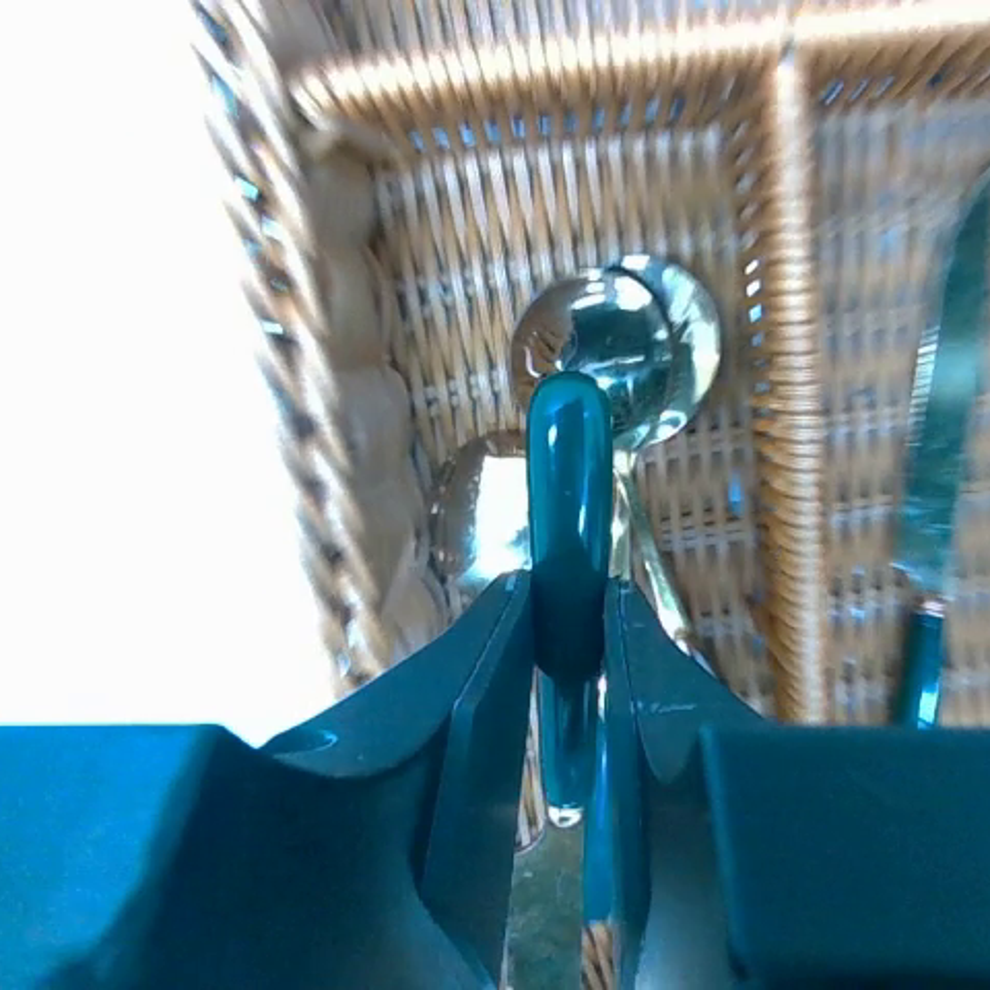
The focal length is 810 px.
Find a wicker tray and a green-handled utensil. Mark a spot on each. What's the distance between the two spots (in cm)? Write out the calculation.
Wicker tray: at (438, 159), depth ≈ 19.4 cm
Green-handled utensil: at (951, 355), depth ≈ 20.6 cm
Gap across the image ≈ 13.6 cm
Depth gap = 20.6 - 19.4 = 1.2 cm
Total distance = √(gap across the image² + depth gap²) = √(13.6² + 1.2²) = 13.7 cm
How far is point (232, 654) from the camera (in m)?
0.23
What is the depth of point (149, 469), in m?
0.22
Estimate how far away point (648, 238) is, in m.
0.20
